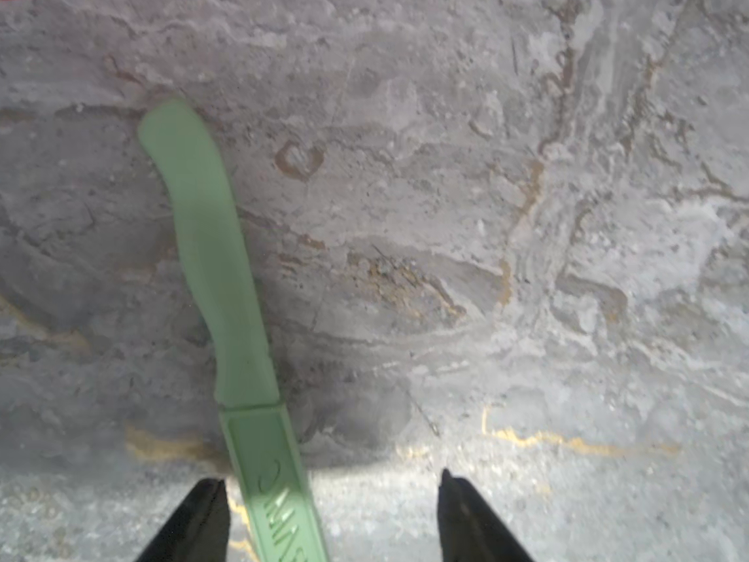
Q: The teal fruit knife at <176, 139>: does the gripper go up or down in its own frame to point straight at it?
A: Up
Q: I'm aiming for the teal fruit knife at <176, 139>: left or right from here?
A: Left
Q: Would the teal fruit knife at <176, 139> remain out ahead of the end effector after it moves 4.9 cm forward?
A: Yep
